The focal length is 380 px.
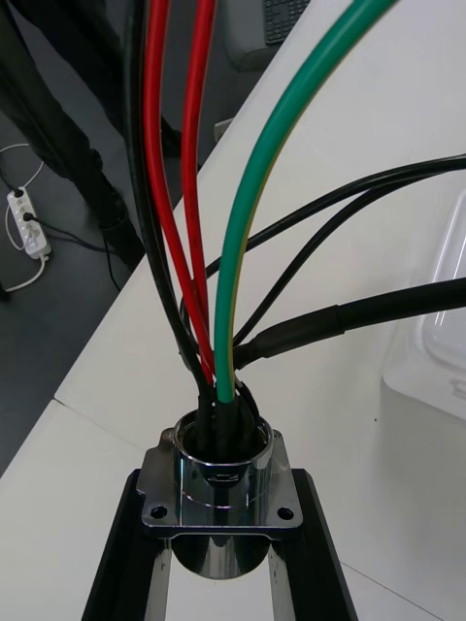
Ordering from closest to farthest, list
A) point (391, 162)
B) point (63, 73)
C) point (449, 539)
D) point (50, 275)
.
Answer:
point (449, 539)
point (391, 162)
point (50, 275)
point (63, 73)

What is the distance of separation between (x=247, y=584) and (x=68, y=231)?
1.259m

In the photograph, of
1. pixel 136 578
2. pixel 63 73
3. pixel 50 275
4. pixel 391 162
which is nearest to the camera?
pixel 136 578

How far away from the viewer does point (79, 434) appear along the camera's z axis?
326mm

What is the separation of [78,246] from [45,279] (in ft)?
0.495

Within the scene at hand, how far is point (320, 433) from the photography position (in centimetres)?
30.7

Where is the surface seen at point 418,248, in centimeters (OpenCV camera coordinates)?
(18.6, -5.9, 37.2)

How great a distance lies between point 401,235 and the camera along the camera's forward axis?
1.245 ft

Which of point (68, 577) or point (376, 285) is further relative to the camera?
point (376, 285)

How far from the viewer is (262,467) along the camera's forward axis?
0.095m

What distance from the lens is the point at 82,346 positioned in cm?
111.1

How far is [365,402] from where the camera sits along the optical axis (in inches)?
12.32

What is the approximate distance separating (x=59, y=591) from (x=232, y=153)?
455 mm

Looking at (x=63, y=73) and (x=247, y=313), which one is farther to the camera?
(x=63, y=73)

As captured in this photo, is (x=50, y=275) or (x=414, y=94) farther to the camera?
(x=50, y=275)

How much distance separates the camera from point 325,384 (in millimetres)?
323

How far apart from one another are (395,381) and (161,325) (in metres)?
0.213

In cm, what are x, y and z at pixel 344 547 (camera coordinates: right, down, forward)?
(8.3, 17.3, 27.2)

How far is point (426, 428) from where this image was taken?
29.9cm

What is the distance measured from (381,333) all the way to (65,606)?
327 millimetres

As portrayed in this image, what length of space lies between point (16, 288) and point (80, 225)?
292 mm

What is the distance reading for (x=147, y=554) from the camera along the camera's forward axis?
8.0cm

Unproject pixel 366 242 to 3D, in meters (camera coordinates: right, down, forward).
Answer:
(0.136, -0.067, 0.379)
